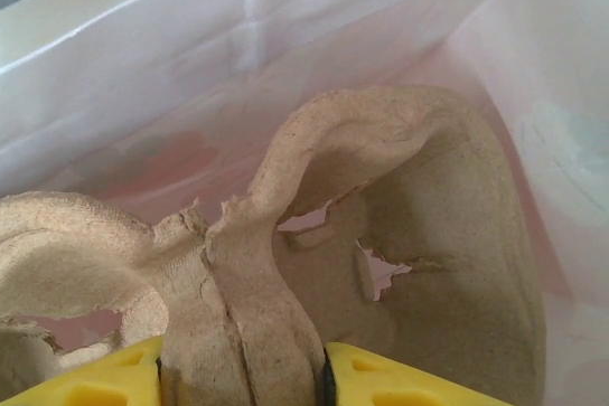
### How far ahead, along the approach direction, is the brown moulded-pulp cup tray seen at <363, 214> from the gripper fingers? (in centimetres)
5.8 cm

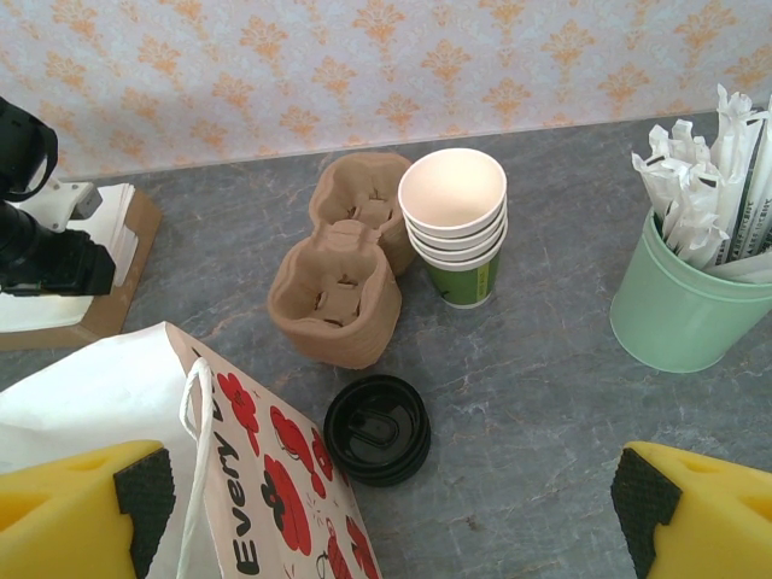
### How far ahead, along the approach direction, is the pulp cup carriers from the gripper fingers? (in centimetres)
35.4 cm

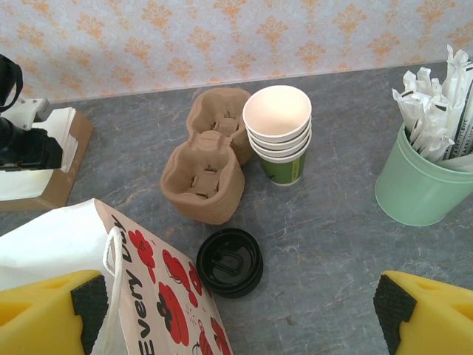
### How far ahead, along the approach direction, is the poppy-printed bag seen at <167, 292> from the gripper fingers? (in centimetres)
12.2 cm

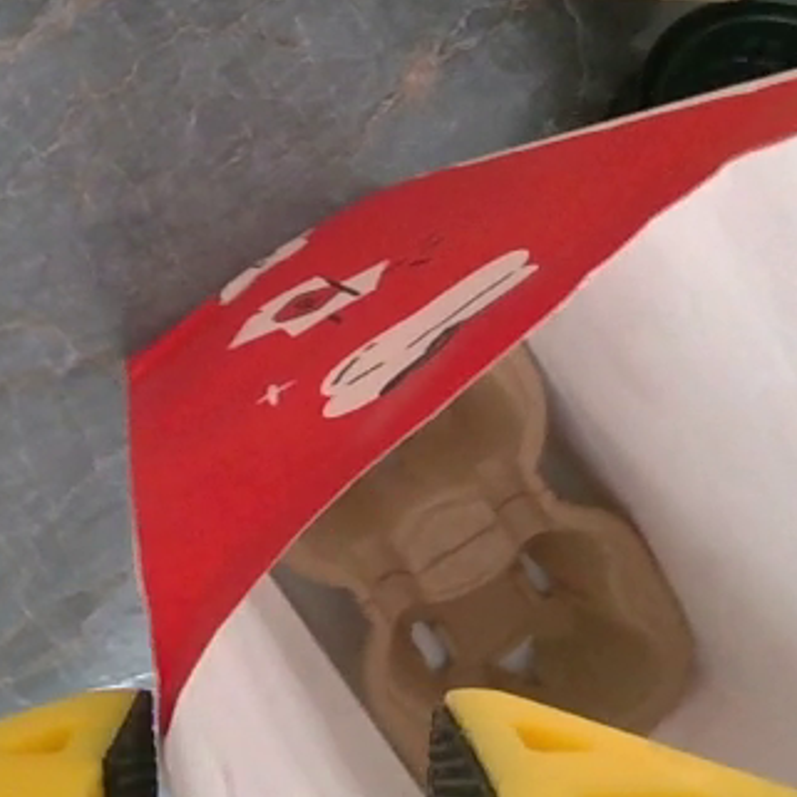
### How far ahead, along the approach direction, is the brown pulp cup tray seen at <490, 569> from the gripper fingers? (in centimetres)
20.6 cm

